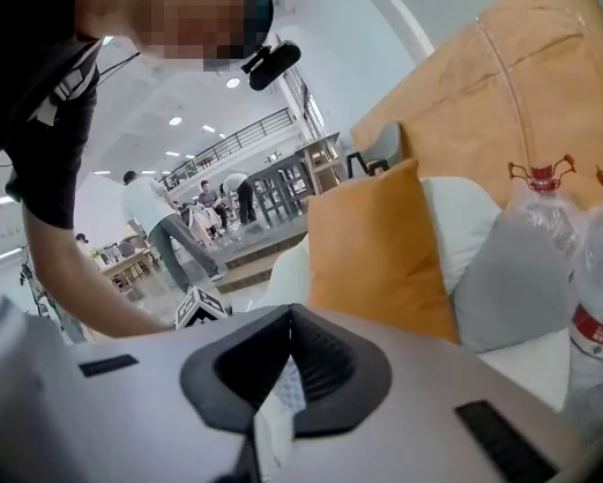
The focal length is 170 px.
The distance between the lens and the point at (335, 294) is 39.3 centimetres.
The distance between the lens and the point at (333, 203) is 47.7 centimetres.
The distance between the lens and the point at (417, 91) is 62.9 centimetres.
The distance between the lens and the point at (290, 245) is 176.4 centimetres.
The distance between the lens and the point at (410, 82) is 62.9 centimetres.
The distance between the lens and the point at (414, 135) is 85.3 centimetres.
